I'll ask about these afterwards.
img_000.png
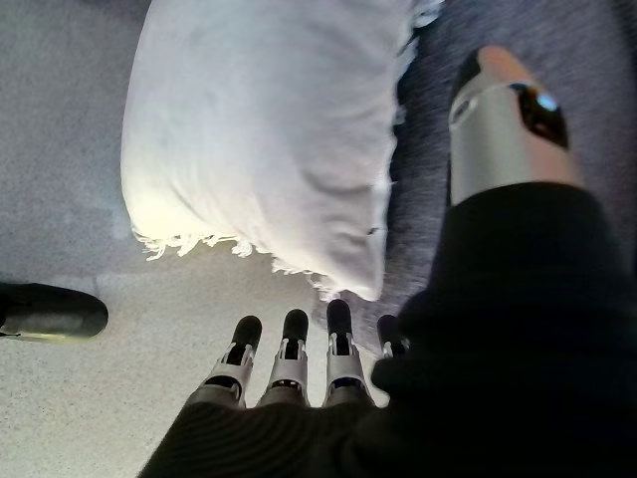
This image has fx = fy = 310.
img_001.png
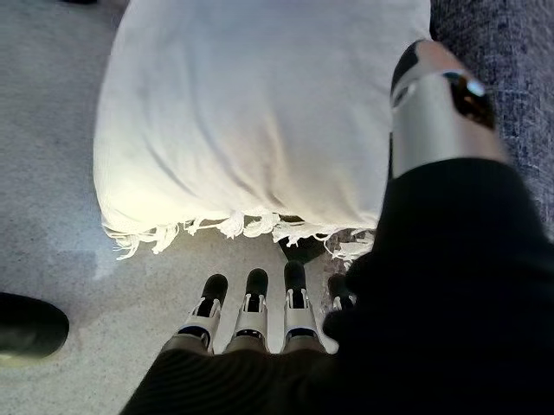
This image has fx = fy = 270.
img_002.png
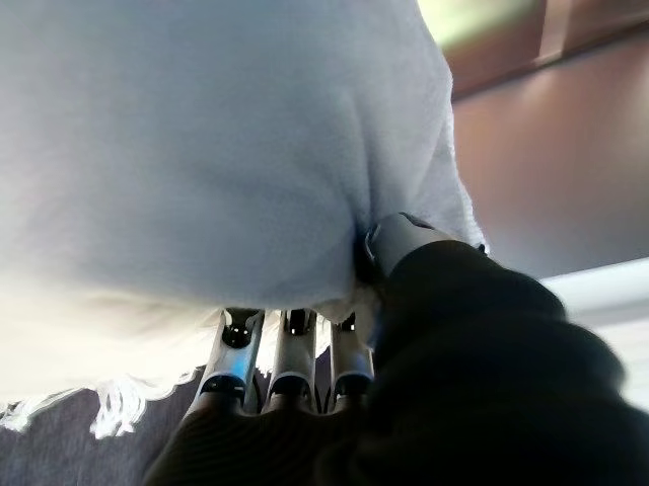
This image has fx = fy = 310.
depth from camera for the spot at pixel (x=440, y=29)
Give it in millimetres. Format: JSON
{"estimate_mm": 967}
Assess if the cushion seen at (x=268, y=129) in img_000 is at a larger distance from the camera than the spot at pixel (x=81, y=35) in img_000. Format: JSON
{"estimate": false}
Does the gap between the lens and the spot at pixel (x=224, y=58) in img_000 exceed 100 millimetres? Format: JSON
{"estimate": true}
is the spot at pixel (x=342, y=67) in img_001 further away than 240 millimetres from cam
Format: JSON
{"estimate": false}
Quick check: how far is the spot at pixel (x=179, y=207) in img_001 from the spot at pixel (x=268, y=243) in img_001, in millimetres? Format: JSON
{"estimate_mm": 198}
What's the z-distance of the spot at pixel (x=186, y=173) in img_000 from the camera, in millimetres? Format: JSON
{"estimate_mm": 270}
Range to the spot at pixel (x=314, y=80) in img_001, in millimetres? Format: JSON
{"estimate_mm": 133}
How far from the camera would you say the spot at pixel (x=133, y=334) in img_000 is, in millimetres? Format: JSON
{"estimate_mm": 428}
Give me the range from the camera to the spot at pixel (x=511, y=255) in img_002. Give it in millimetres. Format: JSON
{"estimate_mm": 849}
